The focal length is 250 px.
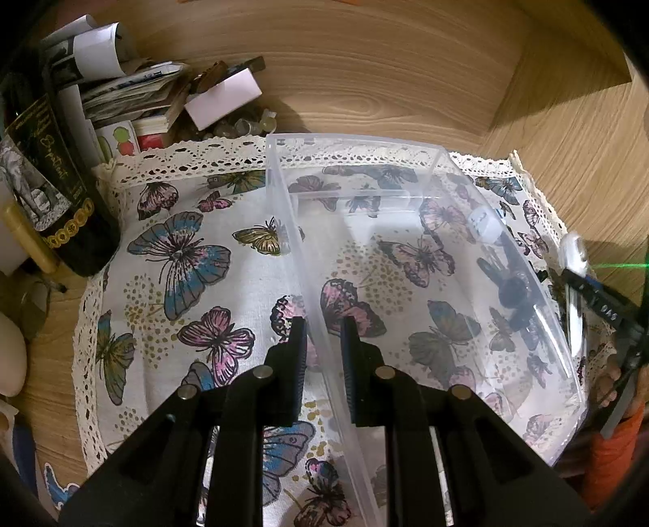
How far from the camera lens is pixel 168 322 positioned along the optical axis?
14.3 cm

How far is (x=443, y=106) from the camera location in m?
0.317

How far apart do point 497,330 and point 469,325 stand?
34 mm

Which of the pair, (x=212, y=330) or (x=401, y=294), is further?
(x=401, y=294)

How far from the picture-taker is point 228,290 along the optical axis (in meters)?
0.164

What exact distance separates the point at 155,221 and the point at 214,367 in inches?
5.66

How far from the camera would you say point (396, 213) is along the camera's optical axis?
242mm

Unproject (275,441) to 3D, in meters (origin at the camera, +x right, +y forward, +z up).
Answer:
(-0.028, 0.113, -0.103)

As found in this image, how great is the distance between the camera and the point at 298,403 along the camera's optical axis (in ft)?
0.231

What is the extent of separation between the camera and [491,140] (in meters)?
0.364

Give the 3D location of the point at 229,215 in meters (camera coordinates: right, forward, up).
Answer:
(-0.082, 0.202, 0.040)

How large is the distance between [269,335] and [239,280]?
4.7 cm

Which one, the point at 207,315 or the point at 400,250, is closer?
the point at 207,315

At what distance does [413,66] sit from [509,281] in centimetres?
30.9

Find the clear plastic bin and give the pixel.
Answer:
(365, 260)

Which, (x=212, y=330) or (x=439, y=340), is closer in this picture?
(x=212, y=330)

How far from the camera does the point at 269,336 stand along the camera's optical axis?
15.1 centimetres

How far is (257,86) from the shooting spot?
18.8 centimetres
